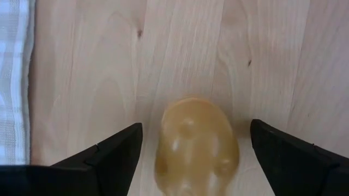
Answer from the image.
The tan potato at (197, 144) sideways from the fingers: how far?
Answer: Right: 0.1 cm
